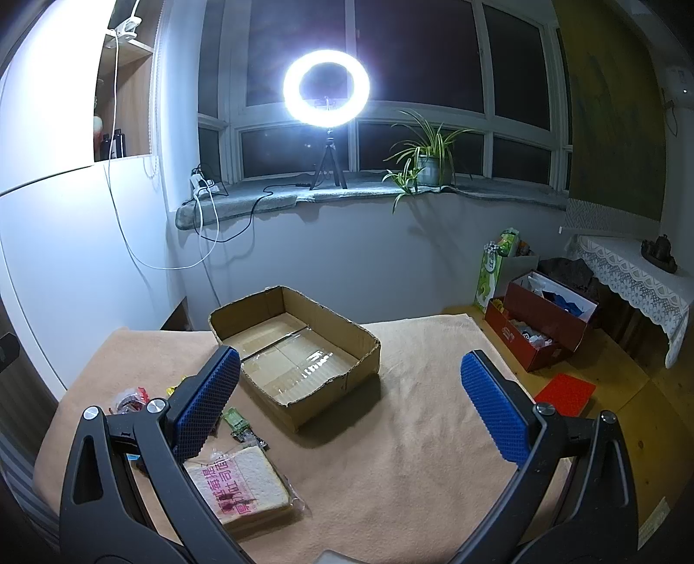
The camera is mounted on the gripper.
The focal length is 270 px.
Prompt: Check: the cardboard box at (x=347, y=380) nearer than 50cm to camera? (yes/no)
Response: Yes.

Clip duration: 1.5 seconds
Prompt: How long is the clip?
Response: The clip is 1.5 seconds long.

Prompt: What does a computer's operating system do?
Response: It manages the computer's hardware and lets other programs run on it.

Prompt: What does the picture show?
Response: A gripper with blue pads reaches over a cloth-covered table holding a few packaged items and an open box, in a room with large dark windows and a lit ring light.

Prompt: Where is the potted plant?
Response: The potted plant is on the windowsill, to the right of the ring light.

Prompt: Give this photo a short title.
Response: Robot gripper over a table at night

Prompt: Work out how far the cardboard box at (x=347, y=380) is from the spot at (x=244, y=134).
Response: 151.6cm

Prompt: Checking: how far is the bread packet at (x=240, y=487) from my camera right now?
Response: Depth: 18.5cm.

